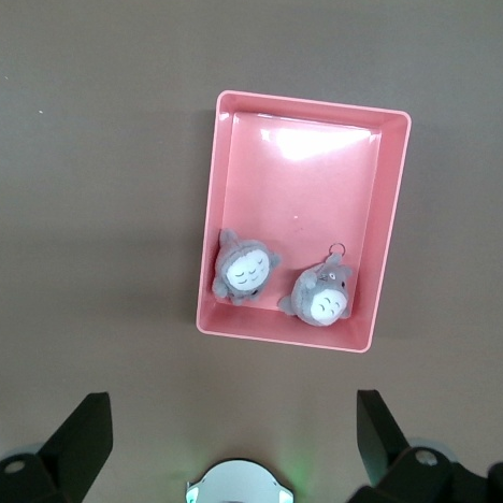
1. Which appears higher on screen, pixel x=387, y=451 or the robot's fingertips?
The robot's fingertips are higher in the photo.
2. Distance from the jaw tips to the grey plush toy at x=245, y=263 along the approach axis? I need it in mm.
The grey plush toy at x=245, y=263: 426 mm.
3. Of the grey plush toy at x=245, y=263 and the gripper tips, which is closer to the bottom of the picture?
The gripper tips are closer to the bottom edge than the grey plush toy at x=245, y=263.
